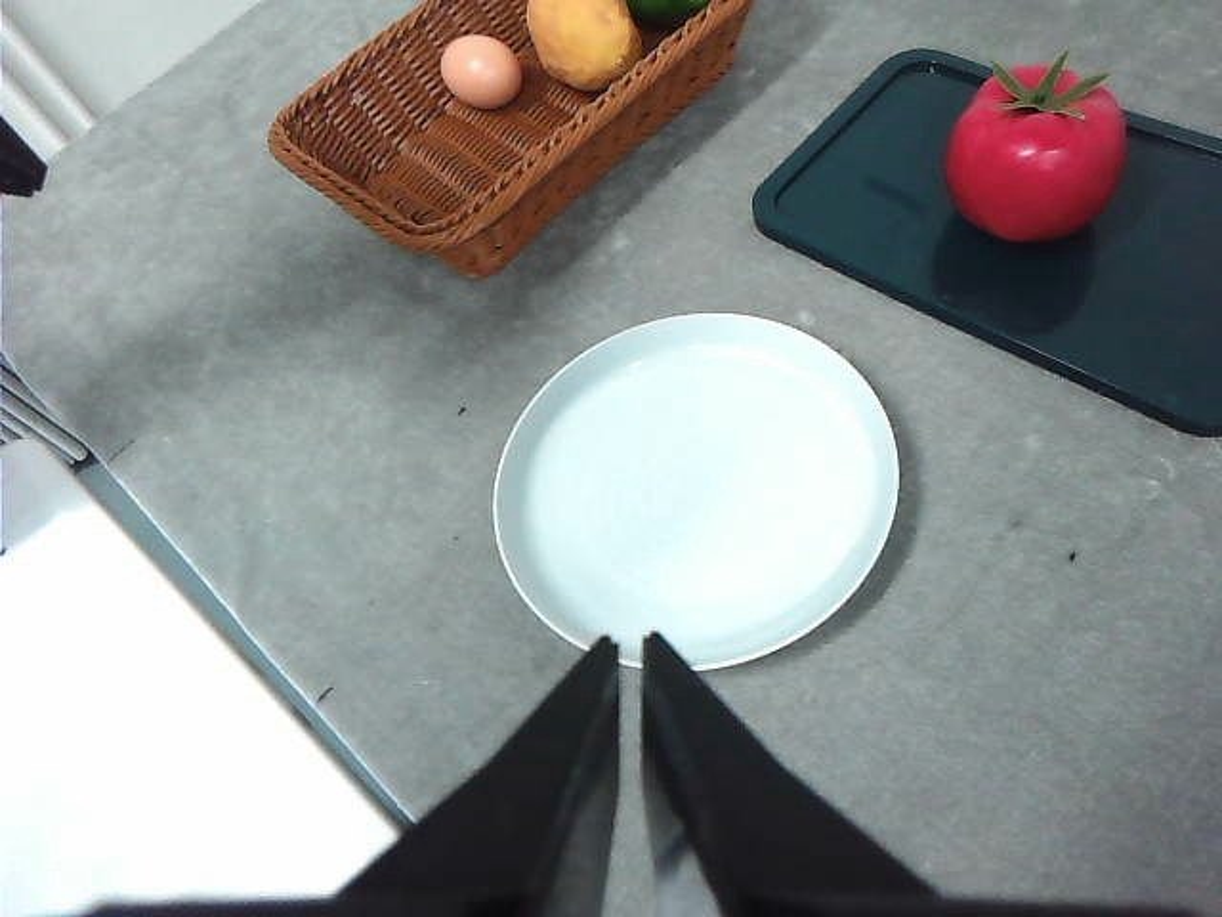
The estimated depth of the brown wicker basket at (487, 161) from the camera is 55 cm.
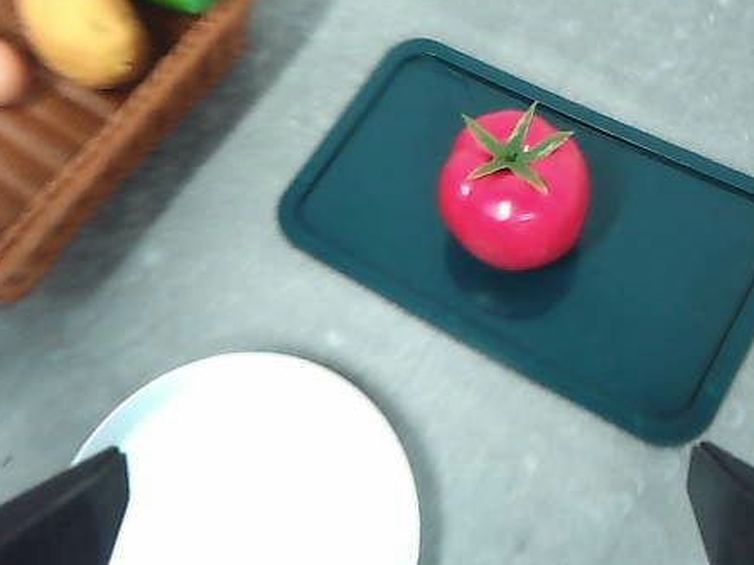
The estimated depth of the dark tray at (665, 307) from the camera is 41 cm.
